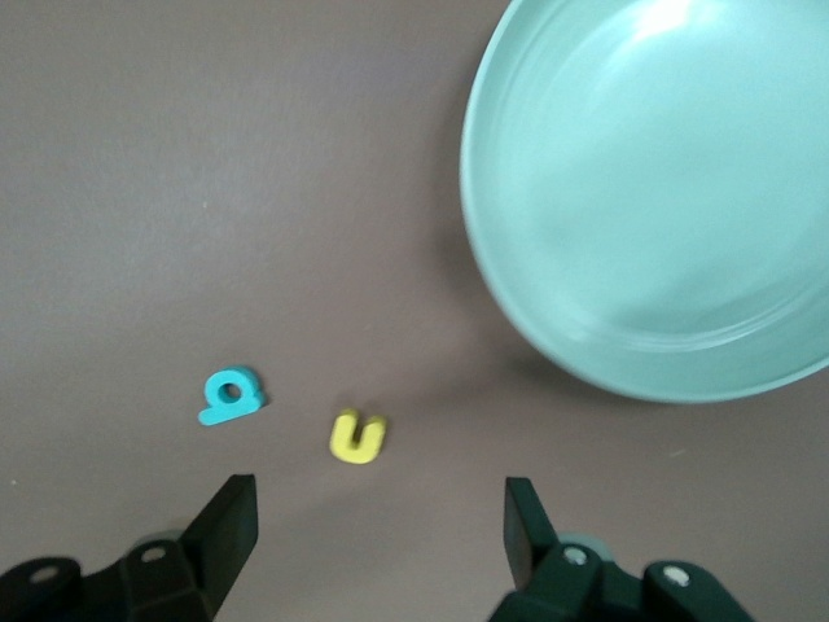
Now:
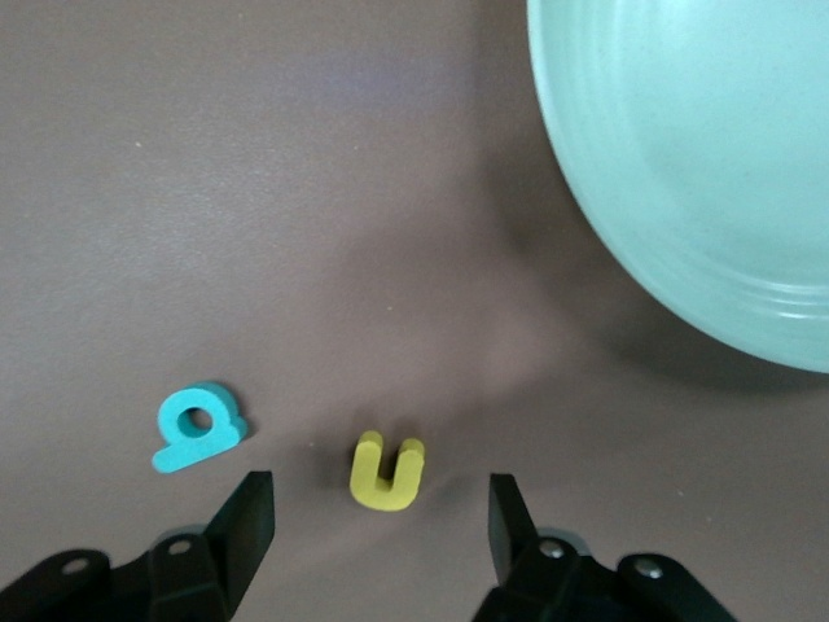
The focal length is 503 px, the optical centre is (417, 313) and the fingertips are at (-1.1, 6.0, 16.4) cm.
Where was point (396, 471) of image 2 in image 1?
[364, 436]
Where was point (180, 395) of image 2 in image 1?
[221, 374]
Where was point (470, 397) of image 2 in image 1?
[417, 390]
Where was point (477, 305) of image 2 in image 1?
[426, 330]
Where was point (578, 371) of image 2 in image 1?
[490, 378]
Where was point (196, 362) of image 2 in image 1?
[232, 352]
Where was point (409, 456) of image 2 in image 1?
[374, 427]
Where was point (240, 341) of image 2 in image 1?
[263, 340]
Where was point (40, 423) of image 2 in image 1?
[120, 384]
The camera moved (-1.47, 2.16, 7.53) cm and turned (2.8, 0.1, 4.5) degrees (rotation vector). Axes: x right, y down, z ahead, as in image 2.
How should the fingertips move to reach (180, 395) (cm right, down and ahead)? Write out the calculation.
Match in image 1: (221, 374)
Lens distortion: small
Without the rotation = (221, 374) rotated by (-2.8, -0.1, -4.5) degrees = (225, 415)
Disparity in x = 225 − 180 = 45 px
Pixels from centre = 225 − 417 = -192 px
Depth = (focal length × move right − pixels from centre × move ahead) / disparity = (503 × (-1.47) − (-192) × 7.53) / 45 = (-739.41 − (-1445.76)) / 45 = 706.35 / 45 = 15.7 cm
Right of the camera = (x − centre x) × depth / focal length = (180 − 417) × 15.7 / 503 = -7.4 cm
Down from the camera = (y − centre y) × depth / focal length = (395 − 313) × 15.7 / 503 = 2.6 cm
From the fingertips = (right, down, depth) − fingertips = (-7.4, 2.6, 15.7) − (-1.1, 6.0, 16.4) = (-6.3, -3.4, -0.7) cm
Is that point where the fingertips would close? no
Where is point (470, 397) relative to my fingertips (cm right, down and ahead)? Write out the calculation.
Match in image 1: (417, 390)
Lens distortion: small
Without the rotation = (417, 390) rotated by (-2.8, -0.1, -4.5) degrees = (423, 415)
Disparity in x = 423 − 470 = -47 px
Pixels from centre = 423 − 417 = 6 px
Depth = (focal length × move right − pixels from centre × move ahead) / disparity = (503 × (-1.47) − 6 × 7.53) / (-47) = (-739.41 − 45.18) / (-47) = -784.59 / (-47) = 16.7 cm
Right of the camera = (x − centre x) × depth / focal length = (470 − 417) × 16.7 / 503 = 1.8 cm
Down from the camera = (y − centre y) × depth / focal length = (397 − 313) × 16.7 / 503 = 2.8 cm
From the fingertips = (right, down, depth) − fingertips = (1.8, 2.8, 16.7) − (-1.1, 6.0, 16.4) = (2.9, -3.2, 0.3) cm
Is that point where the fingertips would close? no
